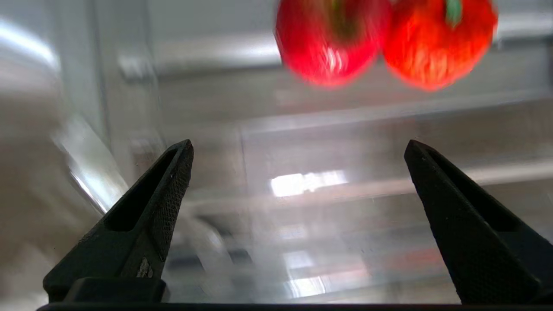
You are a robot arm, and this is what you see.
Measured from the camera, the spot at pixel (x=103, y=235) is 7.0 centimeters away.
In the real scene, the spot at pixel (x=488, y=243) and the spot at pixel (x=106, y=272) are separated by 9.5 centimeters, point to point.
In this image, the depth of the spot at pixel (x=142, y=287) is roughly 5.7 centimeters.
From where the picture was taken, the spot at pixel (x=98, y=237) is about 7.0 centimeters away.
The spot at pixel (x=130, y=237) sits 7.0 centimeters from the camera.
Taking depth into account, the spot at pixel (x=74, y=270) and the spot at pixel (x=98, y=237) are 1.0 centimeters apart.
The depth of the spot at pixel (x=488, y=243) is 7.2 centimeters.
